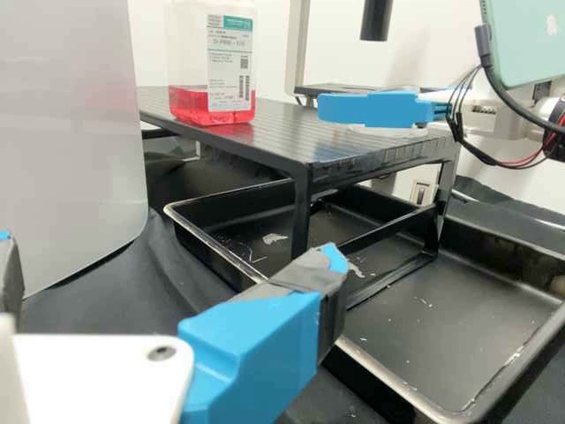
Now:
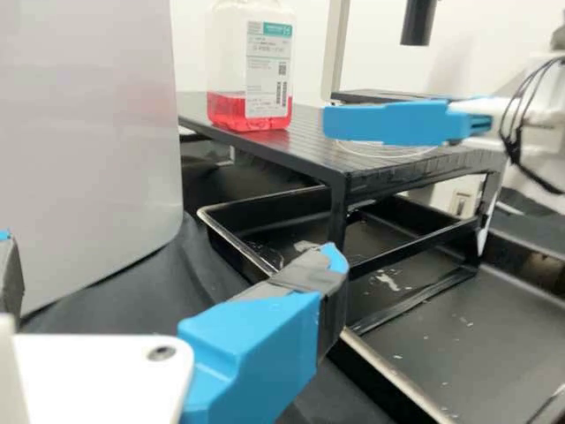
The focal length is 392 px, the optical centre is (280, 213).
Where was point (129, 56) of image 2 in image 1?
[85, 50]
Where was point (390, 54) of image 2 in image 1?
[351, 50]
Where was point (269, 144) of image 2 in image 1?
[234, 138]
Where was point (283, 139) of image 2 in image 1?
[248, 132]
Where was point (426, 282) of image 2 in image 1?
[389, 268]
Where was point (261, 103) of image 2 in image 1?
[224, 97]
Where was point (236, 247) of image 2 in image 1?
[204, 242]
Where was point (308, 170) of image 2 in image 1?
[272, 163]
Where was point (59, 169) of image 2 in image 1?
[15, 167]
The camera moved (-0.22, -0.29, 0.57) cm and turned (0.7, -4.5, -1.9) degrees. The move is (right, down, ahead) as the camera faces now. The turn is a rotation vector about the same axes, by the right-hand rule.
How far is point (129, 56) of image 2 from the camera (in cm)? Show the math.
Match in image 1: (85, 50)
Lens distortion: small
Without the rotation = (85, 50) rotated by (-0.7, 4.5, 1.9) degrees = (128, 55)
Shift in x = 128 - 129 = -1 px, too small to triangulate
Depth: about 36.1 cm
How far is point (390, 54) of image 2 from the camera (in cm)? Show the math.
Match in image 1: (351, 50)
Lens distortion: small
Without the rotation = (351, 50) rotated by (-0.7, 4.5, 1.9) degrees = (388, 56)
Shift in x = 388 - 390 = -2 px, too small to triangulate
Depth: about 87.2 cm
